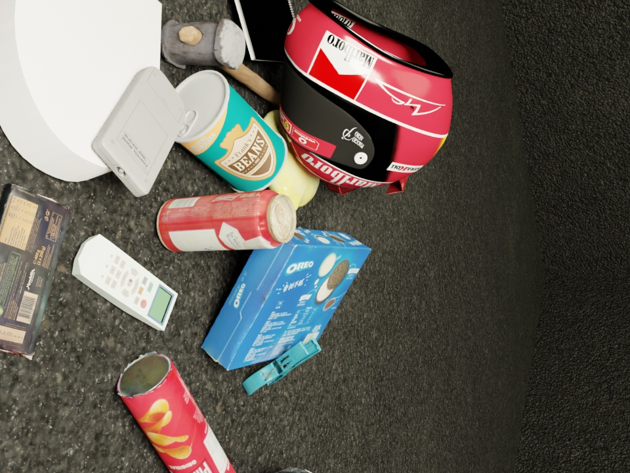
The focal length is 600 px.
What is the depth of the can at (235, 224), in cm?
71.3
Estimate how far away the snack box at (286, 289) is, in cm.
86.2
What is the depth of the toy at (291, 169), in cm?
94.4
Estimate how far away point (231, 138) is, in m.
0.733
